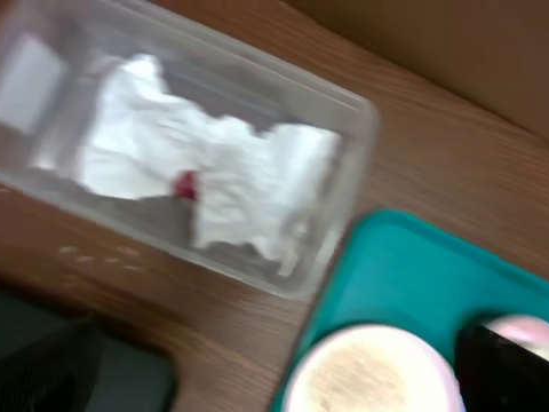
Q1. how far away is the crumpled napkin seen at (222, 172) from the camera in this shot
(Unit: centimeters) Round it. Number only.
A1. 37

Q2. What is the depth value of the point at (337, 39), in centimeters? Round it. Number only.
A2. 44

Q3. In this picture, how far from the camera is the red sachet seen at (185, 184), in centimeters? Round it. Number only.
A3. 38

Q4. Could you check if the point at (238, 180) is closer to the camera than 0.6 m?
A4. Yes

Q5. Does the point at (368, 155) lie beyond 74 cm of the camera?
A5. No

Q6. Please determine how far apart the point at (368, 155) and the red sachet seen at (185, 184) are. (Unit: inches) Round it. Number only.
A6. 8

